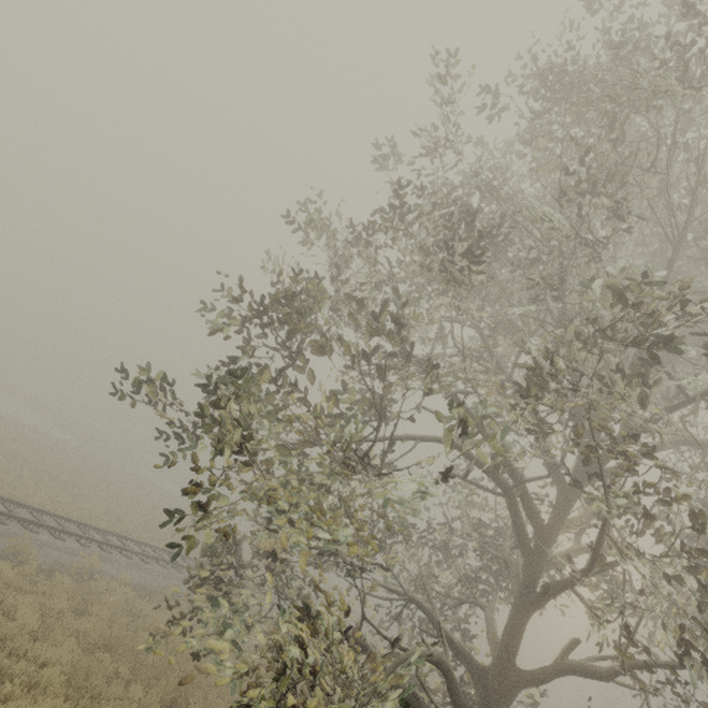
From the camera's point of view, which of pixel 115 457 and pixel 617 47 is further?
pixel 115 457

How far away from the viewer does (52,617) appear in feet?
40.6

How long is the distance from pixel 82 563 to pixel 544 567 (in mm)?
14724

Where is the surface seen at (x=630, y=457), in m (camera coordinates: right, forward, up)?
(3.25, 5.48, -1.19)

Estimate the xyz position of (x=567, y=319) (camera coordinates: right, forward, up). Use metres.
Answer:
(4.16, 8.92, 0.70)

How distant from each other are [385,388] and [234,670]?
4.21 meters

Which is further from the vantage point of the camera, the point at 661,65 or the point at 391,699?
the point at 661,65

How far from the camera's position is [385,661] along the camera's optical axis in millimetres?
5992

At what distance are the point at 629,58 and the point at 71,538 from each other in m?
21.0

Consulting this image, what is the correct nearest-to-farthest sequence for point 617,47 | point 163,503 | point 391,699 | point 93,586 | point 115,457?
point 391,699
point 617,47
point 93,586
point 163,503
point 115,457

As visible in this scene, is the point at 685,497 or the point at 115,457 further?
the point at 115,457

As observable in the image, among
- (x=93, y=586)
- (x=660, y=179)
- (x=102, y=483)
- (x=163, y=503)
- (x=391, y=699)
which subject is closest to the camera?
(x=391, y=699)

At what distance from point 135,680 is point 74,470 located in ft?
78.1

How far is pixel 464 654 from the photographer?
9.30 m

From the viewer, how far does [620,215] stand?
657cm

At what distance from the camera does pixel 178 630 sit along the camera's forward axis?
28.4 ft

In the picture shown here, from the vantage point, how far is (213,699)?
1248 centimetres

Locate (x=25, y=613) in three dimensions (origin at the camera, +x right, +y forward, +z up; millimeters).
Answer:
(-7634, 11830, -5984)

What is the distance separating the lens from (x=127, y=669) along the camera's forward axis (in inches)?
462

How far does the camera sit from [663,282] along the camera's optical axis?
5.25 metres

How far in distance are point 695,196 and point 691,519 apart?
5305 millimetres
